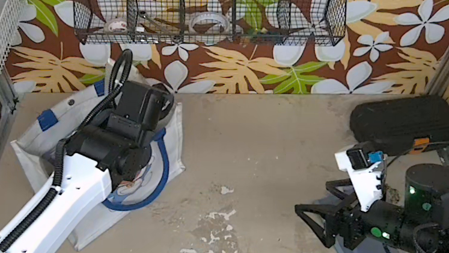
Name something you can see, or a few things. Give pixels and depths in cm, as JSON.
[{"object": "black zippered case", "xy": [440, 126], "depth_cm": 110.4}]
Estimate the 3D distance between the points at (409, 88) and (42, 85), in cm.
104.8
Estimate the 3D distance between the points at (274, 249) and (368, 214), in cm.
35.0
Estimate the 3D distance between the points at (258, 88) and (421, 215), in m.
0.746
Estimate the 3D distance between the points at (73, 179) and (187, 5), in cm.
61.5
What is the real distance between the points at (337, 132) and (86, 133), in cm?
78.8
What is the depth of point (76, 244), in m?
0.942
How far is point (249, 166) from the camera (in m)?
1.093
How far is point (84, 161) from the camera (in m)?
0.546
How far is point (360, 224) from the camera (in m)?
0.633
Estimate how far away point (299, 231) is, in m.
0.974
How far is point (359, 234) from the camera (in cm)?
64.1
